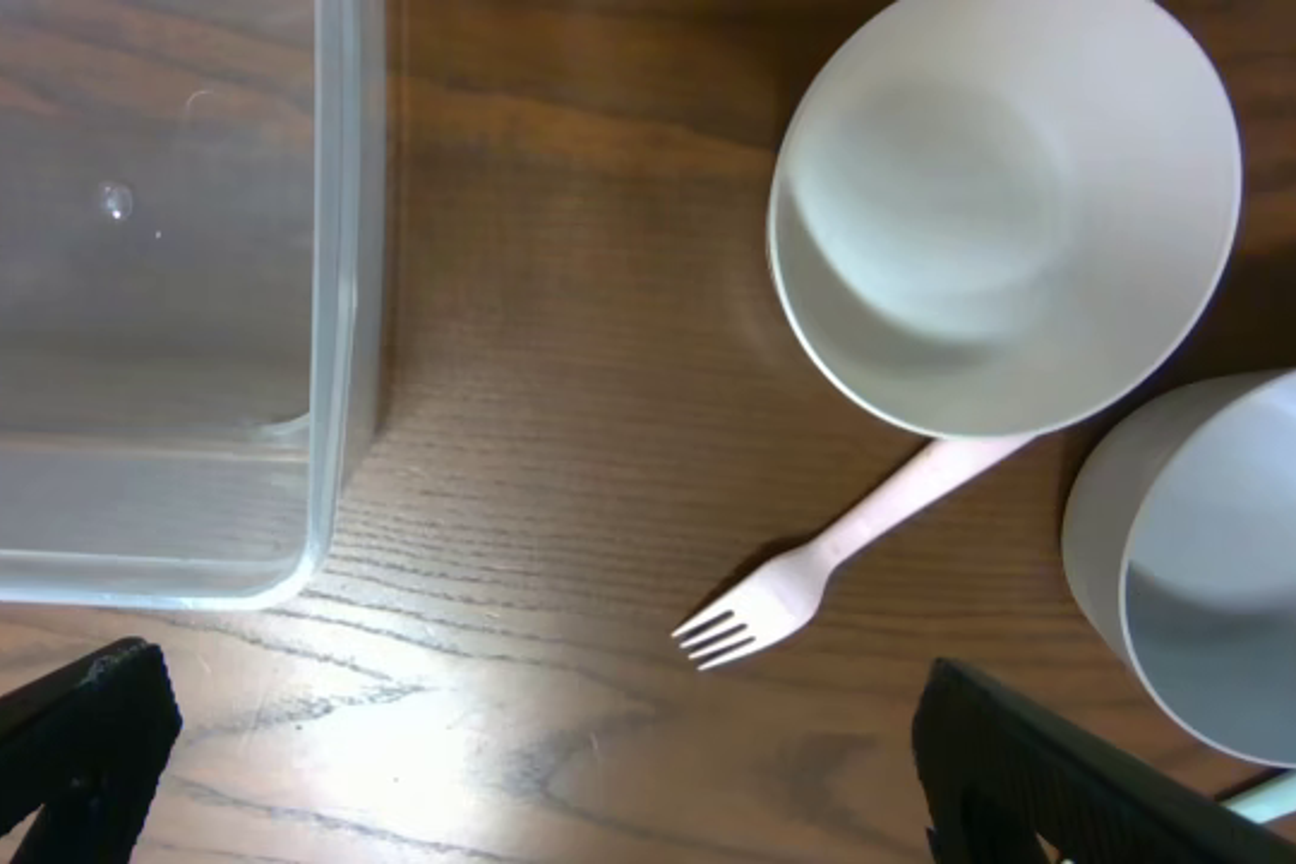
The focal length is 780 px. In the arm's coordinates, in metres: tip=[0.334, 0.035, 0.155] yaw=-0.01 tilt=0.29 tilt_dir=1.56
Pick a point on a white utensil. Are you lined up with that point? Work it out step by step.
White utensil: at (766, 608)
Spot straight below the gripper: (535, 462)
Offset right in the picture ≈ 0.077 m
Offset up in the picture ≈ -0.047 m
Picture right, in the arm's axes = (cos(yaw), sin(yaw)) = (cos(-0.01), sin(-0.01)) = (1.000, -0.010)
Picture up, in the arm's axes = (-sin(yaw), cos(yaw)) = (0.010, 1.000)
Move = offset right · picture right + offset up · picture up = 0.077 · (1.000, -0.010) + (-0.047) · (0.010, 1.000) = (0.077, -0.048) m
Goal = tip + move = (0.334, 0.035) + (0.077, -0.048) = (0.411, -0.013) m
Distance to move = √(0.077² + (-0.048)²) = 0.091 m
Lined up (within 0.02 m)? 0.091 ≥ 0.02, so no
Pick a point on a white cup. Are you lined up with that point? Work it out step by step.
White cup: at (1189, 502)
Spot straight below the gripper: (535, 462)
Offset right in the picture ≈ 0.219 m
Offset up in the picture ≈ -0.012 m
Picture right, in the arm's axes = (cos(yaw), sin(yaw)) = (cos(-0.01), sin(-0.01)) = (1.000, -0.010)
Picture up, in the arm's axes = (-sin(yaw), cos(yaw)) = (0.010, 1.000)
Move = offset right · picture right + offset up · picture up = 0.219 · (1.000, -0.010) + (-0.012) · (0.010, 1.000) = (0.219, -0.014) m
Goal = tip + move = (0.334, 0.035) + (0.219, -0.014) = (0.553, 0.021) m
Distance to move = √(0.219² + (-0.014)²) = 0.219 m
Lined up (within 0.02 m)? 0.219 ≥ 0.02, so no
